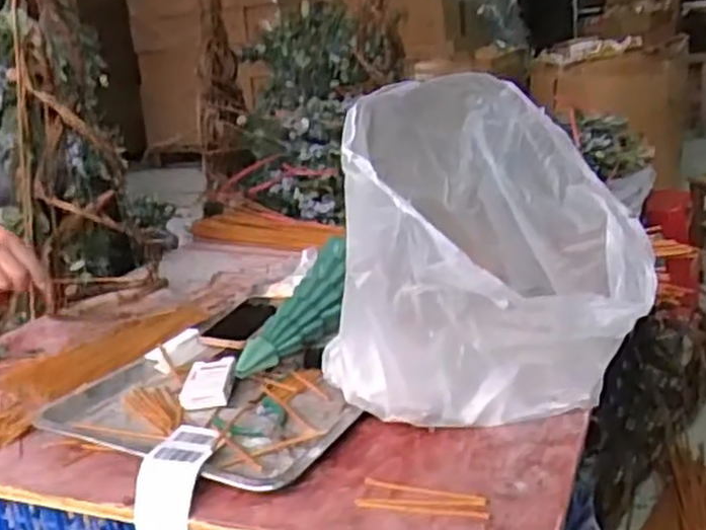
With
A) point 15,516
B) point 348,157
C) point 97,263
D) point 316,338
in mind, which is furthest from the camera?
point 97,263

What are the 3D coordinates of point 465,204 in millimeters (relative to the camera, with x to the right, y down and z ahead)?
(126, -68, 867)

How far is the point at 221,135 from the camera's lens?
9.246 feet

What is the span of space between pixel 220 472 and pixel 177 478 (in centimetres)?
4.1

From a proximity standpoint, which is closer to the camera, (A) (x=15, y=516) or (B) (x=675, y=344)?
(A) (x=15, y=516)

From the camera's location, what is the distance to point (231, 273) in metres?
1.521

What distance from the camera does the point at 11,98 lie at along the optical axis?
4.499 feet

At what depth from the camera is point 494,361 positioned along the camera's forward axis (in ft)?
2.702

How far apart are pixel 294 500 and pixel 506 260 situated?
374 millimetres

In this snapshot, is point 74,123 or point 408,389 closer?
point 408,389

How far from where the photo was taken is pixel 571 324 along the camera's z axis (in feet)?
2.182

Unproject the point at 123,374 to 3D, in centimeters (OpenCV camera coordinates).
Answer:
(-30.8, 14.7, 103.7)

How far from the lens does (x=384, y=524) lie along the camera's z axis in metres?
0.694

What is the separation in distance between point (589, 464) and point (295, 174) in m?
0.961

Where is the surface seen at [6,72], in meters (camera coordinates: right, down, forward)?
(-0.610, -0.339, 1.367)

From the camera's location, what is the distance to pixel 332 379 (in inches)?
37.14

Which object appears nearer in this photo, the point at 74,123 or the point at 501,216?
the point at 501,216

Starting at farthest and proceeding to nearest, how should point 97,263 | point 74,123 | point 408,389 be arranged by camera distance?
point 97,263 → point 74,123 → point 408,389

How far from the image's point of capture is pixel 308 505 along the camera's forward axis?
0.737 metres

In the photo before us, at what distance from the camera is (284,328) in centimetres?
101.5

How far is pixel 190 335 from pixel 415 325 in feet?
1.466

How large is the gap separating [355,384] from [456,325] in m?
0.167

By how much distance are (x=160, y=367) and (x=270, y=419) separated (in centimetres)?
23.4
